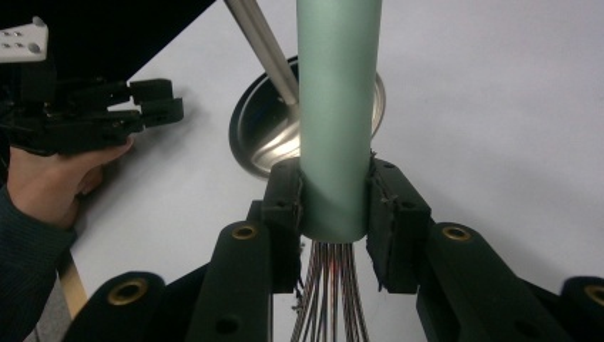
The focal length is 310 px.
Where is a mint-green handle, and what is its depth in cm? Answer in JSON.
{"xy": [338, 23], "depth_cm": 8.0}
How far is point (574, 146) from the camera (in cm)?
19.1
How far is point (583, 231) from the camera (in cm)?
16.9
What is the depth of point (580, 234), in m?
0.169
